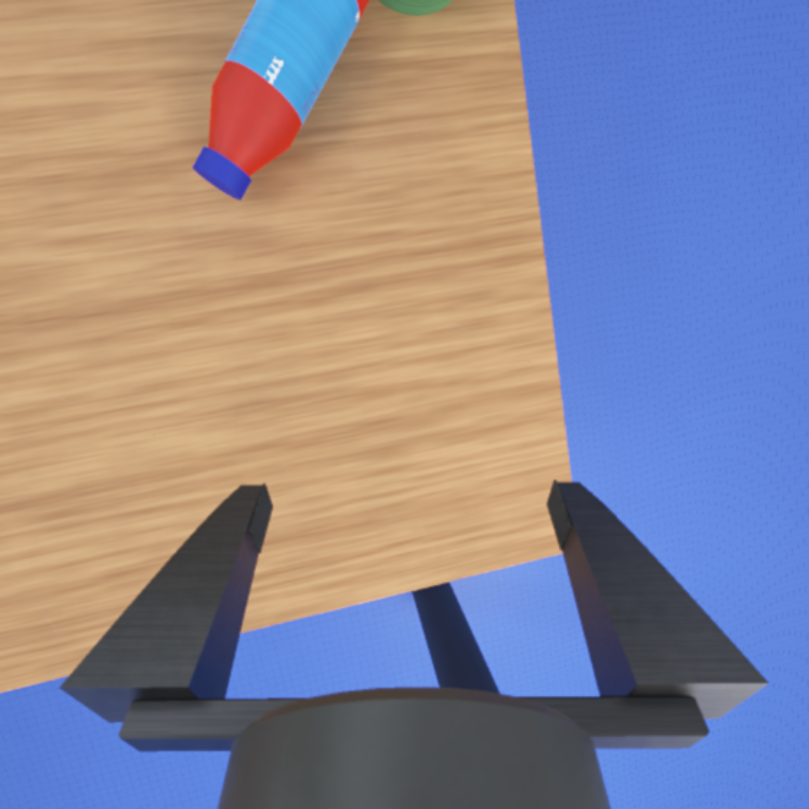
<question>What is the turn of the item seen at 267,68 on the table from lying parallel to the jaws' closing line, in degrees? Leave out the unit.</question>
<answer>59</answer>
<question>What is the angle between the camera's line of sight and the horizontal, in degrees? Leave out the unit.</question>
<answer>79</answer>
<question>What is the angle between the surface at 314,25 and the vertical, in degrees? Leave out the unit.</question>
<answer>59</answer>
